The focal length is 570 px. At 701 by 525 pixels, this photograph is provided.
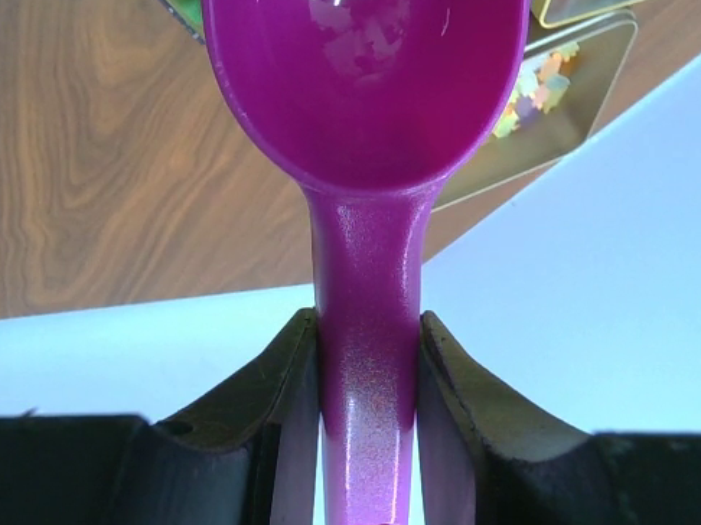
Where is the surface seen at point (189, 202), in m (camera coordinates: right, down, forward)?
(-0.132, -0.050, 0.471)

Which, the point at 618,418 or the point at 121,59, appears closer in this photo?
the point at 121,59

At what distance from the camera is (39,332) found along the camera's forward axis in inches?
23.80

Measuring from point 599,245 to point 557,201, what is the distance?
0.254 ft

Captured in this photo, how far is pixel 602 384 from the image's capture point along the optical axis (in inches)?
25.95

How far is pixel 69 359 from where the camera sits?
611 mm

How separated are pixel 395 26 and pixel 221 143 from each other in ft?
1.064

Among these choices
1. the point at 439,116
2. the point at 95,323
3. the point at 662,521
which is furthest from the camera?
the point at 95,323

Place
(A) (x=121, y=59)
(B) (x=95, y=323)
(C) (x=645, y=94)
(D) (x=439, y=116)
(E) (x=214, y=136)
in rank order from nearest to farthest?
(D) (x=439, y=116)
(A) (x=121, y=59)
(E) (x=214, y=136)
(C) (x=645, y=94)
(B) (x=95, y=323)

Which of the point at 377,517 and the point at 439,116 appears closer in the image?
the point at 439,116

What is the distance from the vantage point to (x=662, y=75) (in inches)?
22.12

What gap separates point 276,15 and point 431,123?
3.5 centimetres

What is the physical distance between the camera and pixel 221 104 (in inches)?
14.59

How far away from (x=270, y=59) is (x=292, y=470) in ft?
0.230

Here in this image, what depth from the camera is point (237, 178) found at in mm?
460

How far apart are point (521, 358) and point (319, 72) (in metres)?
0.700

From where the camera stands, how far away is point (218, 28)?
0.099 meters

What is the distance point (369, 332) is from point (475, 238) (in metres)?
0.700

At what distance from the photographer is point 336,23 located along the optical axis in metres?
0.104

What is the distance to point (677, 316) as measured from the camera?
590 mm

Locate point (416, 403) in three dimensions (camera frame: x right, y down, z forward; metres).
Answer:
(0.015, 0.032, 0.129)

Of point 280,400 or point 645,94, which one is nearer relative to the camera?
point 280,400

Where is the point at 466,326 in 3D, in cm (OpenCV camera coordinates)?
(16.7, 9.2, 81.5)
